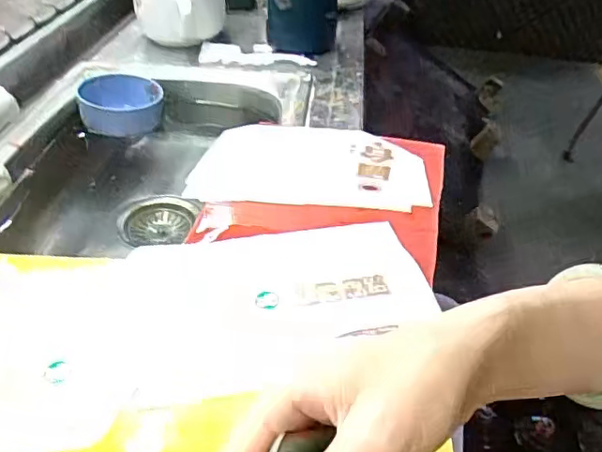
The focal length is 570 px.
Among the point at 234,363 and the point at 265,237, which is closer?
the point at 234,363

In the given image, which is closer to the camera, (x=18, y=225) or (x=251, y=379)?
(x=251, y=379)

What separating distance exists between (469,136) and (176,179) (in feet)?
5.410

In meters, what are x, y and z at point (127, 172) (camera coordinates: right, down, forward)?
(-0.242, -0.075, 0.795)

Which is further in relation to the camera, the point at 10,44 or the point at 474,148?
the point at 474,148

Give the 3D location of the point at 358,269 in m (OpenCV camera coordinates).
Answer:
(0.046, 0.035, 0.454)

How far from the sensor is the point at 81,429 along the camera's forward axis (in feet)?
1.143

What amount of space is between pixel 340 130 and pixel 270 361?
36.1cm

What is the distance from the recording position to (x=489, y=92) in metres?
2.515

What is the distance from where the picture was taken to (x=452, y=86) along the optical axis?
2364 mm

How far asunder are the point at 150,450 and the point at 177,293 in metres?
0.129

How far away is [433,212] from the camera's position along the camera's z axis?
54.5 centimetres

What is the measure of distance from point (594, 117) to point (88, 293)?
2407 mm

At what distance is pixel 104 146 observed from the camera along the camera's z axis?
2.535 ft

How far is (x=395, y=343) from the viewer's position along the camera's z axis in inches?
15.58

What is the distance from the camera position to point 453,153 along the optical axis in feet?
6.896

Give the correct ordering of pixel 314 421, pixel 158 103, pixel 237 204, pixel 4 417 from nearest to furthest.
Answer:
1. pixel 314 421
2. pixel 4 417
3. pixel 237 204
4. pixel 158 103

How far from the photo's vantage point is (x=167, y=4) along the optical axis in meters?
0.868

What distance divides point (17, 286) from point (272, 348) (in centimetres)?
20.6

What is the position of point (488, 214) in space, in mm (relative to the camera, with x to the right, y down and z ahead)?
(542, -34, 1652)

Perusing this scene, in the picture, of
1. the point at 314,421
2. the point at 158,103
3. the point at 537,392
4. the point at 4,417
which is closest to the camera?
the point at 314,421

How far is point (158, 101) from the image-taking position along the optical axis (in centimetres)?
76.6

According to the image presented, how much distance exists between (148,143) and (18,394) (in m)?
0.459
